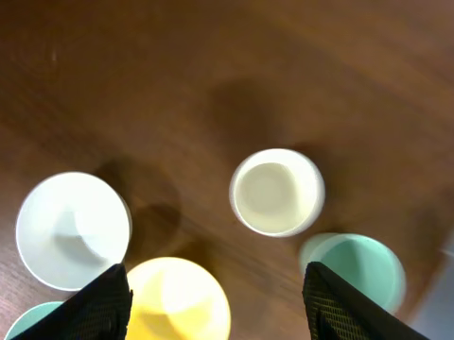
(1) Quick one: fingertip distance to the green cup at (363, 261)? Reply in plain English.
Solution: Measured at the fingertips, my distance to the green cup at (363, 261) is 272 mm.
(2) Quick one: fingertip distance to the yellow bowl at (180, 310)? Reply in plain English.
Solution: Measured at the fingertips, my distance to the yellow bowl is 282 mm.
